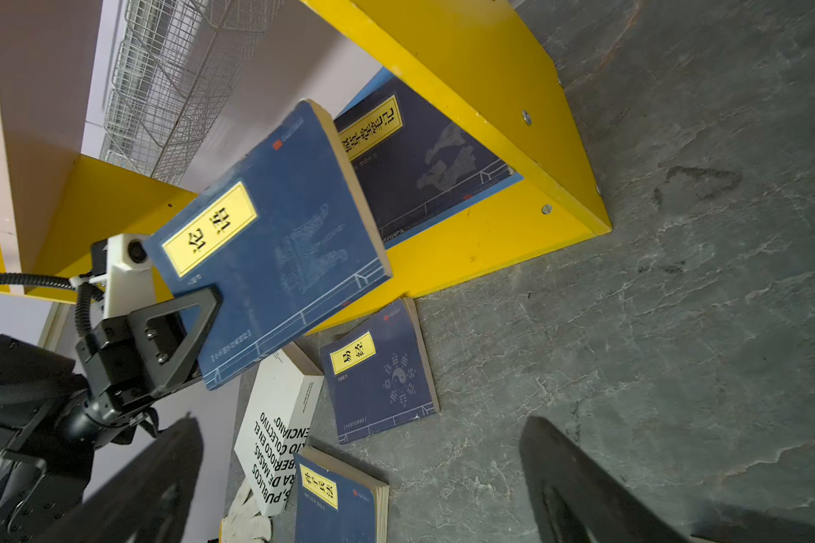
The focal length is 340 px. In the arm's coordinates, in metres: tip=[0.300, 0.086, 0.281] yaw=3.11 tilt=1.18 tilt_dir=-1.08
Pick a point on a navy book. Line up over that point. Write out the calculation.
Navy book: at (423, 167)
Where the gripper would land: (644, 428)
Gap right in the picture ≈ -0.052 m
Gap up in the picture ≈ 0.174 m
Picture right, in the arm's axes = (cos(yaw), sin(yaw)) = (cos(3.11), sin(3.11)) = (-1.000, 0.032)
Picture up, in the arm's axes = (-sin(yaw), cos(yaw)) = (-0.032, -1.000)
Move = gap right × picture right + gap up × picture up = -0.052 × (-1.000, 0.032) + 0.174 × (-0.032, -1.000) = (0.046, -0.176) m
New position = tip + move = (0.300, 0.086) + (0.046, -0.176) = (0.346, -0.090) m
Length of the move = √(0.046² + (-0.176)²) = 0.182 m
Already lined up (within 0.02 m)? 0.182 ≥ 0.02, so no
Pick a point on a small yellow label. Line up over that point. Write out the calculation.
Small yellow label: at (220, 222)
Where the gripper would land: (644, 428)
Gap right in the picture ≈ -0.160 m
Gap up in the picture ≈ 0.134 m
Picture right, in the arm's axes = (cos(yaw), sin(yaw)) = (cos(3.11), sin(3.11)) = (-1.000, 0.032)
Picture up, in the arm's axes = (-sin(yaw), cos(yaw)) = (-0.032, -1.000)
Move = gap right × picture right + gap up × picture up = -0.160 × (-1.000, 0.032) + 0.134 × (-0.032, -1.000) = (0.156, -0.139) m
New position = tip + move = (0.300, 0.086) + (0.156, -0.139) = (0.456, -0.053) m
Length of the move = √(0.156² + (-0.139)²) = 0.209 m
Already lined up (within 0.02 m)? 0.209 ≥ 0.02, so no
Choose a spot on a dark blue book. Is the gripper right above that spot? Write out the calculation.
Dark blue book: at (342, 500)
Where the gripper would land: (644, 428)
Gap right in the picture ≈ -0.342 m
Gap up in the picture ≈ -0.077 m
Picture right, in the arm's axes = (cos(yaw), sin(yaw)) = (cos(3.11), sin(3.11)) = (-1.000, 0.032)
Picture up, in the arm's axes = (-sin(yaw), cos(yaw)) = (-0.032, -1.000)
Move = gap right × picture right + gap up × picture up = -0.342 × (-1.000, 0.032) + (-0.077) × (-0.032, -1.000) = (0.344, 0.066) m
New position = tip + move = (0.300, 0.086) + (0.344, 0.066) = (0.644, 0.152) m
Length of the move = √(0.344² + 0.066²) = 0.350 m
Lined up (within 0.02 m)? 0.350 ≥ 0.02, so no
